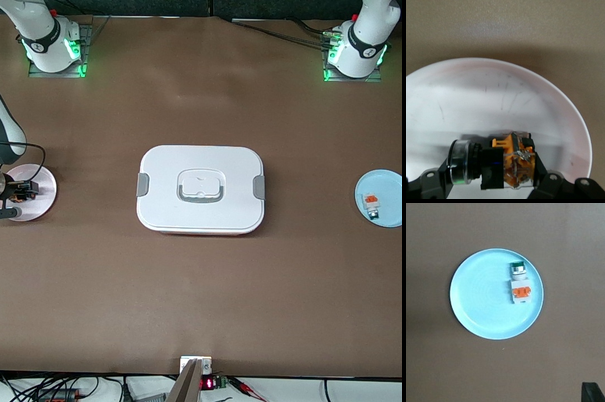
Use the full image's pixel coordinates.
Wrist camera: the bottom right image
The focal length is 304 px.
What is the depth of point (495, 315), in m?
0.62
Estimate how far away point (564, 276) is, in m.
0.61
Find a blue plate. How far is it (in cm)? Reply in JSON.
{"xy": [488, 309], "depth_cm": 62.0}
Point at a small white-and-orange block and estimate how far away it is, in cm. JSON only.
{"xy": [520, 290], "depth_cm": 58.6}
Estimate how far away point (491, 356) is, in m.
0.64
